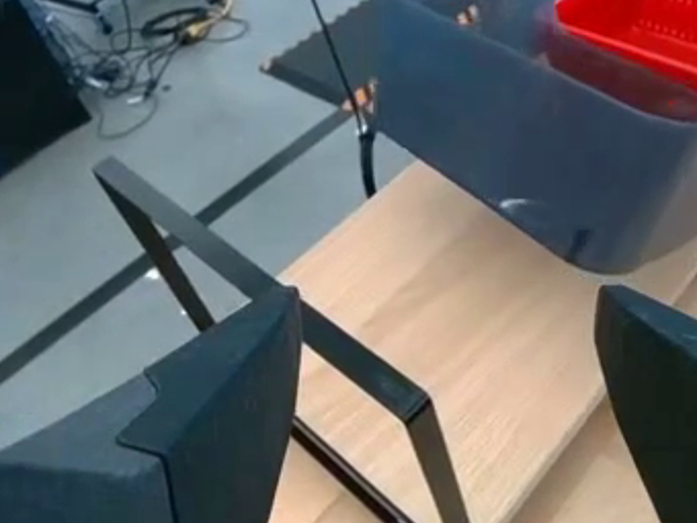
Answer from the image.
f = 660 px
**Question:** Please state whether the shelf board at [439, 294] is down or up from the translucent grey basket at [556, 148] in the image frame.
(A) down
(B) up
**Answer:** (A) down

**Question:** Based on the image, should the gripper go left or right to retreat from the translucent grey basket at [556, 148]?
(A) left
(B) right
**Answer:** (A) left

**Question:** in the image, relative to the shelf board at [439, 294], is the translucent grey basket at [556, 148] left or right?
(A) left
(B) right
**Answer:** (B) right

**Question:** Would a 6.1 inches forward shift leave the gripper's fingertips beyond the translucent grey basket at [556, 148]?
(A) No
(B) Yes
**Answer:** (A) No

